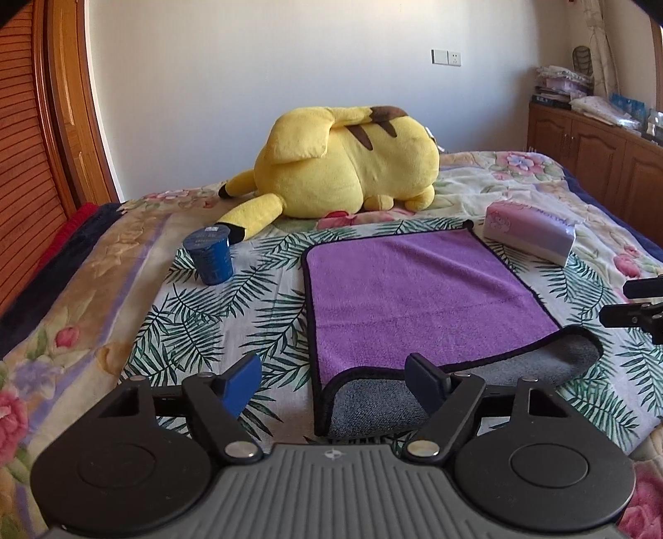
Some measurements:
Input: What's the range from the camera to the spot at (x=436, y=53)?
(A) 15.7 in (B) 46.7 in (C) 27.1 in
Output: (B)
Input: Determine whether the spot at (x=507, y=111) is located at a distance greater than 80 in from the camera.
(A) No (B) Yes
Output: (A)
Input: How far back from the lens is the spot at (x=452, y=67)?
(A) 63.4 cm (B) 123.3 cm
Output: (B)
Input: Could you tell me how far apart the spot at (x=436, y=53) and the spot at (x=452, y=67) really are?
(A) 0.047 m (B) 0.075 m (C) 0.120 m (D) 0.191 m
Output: (C)
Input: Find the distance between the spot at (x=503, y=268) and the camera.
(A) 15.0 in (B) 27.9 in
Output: (A)
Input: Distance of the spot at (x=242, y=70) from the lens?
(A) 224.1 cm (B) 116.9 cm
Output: (B)
